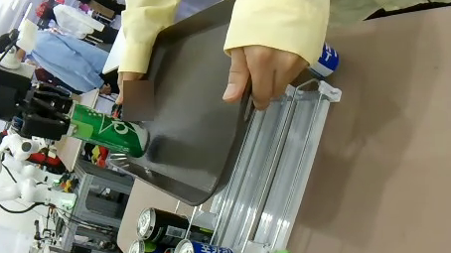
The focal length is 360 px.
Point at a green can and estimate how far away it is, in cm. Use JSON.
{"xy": [122, 136], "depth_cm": 56.1}
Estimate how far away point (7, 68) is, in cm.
45.0
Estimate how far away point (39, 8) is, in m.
3.764
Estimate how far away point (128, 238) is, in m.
1.052
